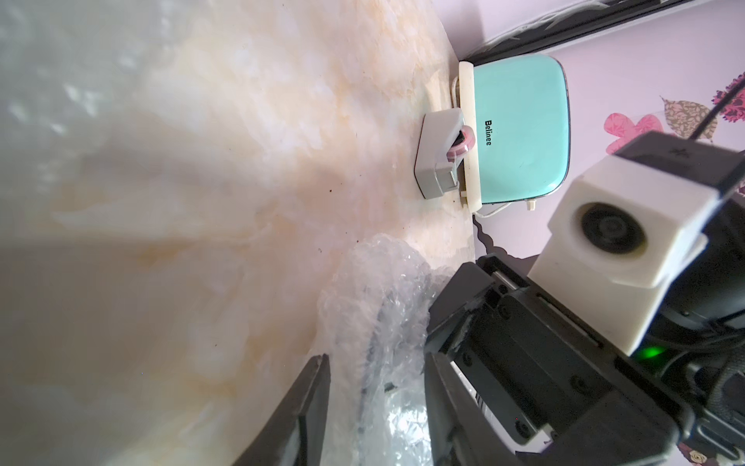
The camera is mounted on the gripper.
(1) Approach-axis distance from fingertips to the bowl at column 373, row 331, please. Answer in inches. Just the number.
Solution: 0.8
